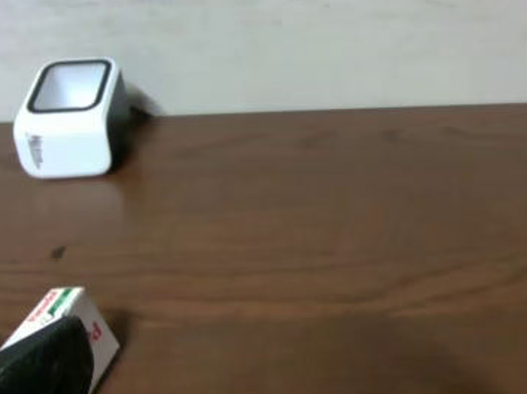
Q: Which is it for the box @ x=66, y=300 to reach the small white box-shaped scanner: farther from the camera, or closer to it?
A: Farther.
Q: Looking at this shot, is the box @ x=66, y=300 on the left side of the fingertips? (Y/N)
A: Y.
Q: How should the gripper move laterally to line up with the small white box-shaped scanner: to the right or to the left?
A: Left.
